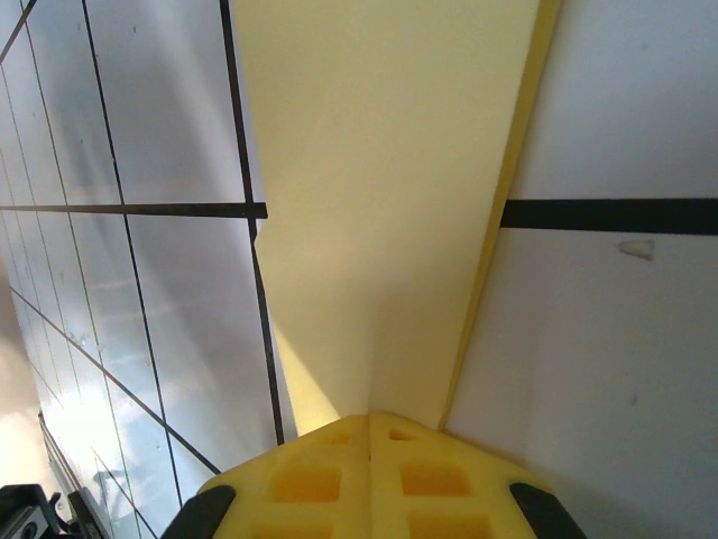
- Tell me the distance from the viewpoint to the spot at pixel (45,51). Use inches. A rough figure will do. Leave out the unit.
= 9
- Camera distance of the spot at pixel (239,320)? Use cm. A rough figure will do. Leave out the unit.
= 13
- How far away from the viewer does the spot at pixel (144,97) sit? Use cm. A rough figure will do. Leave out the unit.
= 14
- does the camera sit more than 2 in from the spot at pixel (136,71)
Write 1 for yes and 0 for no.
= 1
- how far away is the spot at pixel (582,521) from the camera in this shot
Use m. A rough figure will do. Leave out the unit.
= 0.07
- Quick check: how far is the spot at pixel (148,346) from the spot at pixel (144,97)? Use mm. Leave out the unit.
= 108
